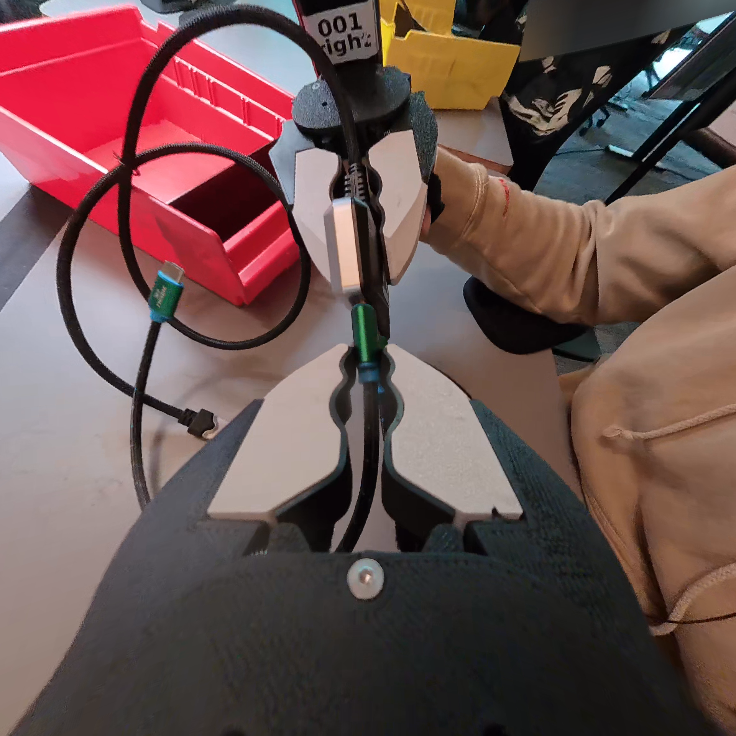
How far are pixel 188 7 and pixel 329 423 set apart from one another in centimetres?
83.4

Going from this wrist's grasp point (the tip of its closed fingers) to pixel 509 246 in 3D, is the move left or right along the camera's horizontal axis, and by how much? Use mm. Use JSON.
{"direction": "right", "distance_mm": 146}

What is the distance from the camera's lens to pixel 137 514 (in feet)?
0.739

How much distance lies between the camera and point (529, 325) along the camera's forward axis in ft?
1.255

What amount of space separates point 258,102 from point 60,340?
32.0 cm

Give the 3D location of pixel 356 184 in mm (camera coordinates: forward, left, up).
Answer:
(145, 5, 86)

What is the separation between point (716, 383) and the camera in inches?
10.03

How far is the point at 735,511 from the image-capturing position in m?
0.221

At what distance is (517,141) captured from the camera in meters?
0.790

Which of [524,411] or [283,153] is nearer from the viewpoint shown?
[283,153]

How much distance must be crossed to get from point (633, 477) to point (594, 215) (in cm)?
27.0

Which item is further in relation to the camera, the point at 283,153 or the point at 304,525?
the point at 283,153

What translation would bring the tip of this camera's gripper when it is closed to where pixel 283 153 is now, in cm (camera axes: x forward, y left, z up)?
(4.0, 5.0, 11.9)

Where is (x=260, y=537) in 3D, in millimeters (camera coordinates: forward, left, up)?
(61, 21, -34)

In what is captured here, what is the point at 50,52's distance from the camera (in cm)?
29.6

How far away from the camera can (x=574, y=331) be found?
406mm

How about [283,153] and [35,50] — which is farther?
[35,50]

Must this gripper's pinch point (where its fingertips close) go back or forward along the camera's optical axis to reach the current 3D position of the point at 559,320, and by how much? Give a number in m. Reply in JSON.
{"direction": "forward", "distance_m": 0.243}

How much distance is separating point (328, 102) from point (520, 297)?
0.929 feet

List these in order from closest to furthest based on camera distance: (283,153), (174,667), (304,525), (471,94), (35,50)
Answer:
(174,667) → (304,525) → (283,153) → (35,50) → (471,94)

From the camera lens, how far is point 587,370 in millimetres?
419

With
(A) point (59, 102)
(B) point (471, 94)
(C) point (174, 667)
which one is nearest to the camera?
(C) point (174, 667)

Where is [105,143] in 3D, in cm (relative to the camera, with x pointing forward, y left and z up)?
(37.0, 31.4, 26.9)

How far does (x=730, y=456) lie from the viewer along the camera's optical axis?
0.232 meters

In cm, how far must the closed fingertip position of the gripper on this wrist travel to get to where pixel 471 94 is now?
70.2

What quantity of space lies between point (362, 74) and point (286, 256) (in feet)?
0.519

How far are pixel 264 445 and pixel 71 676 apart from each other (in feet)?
0.147
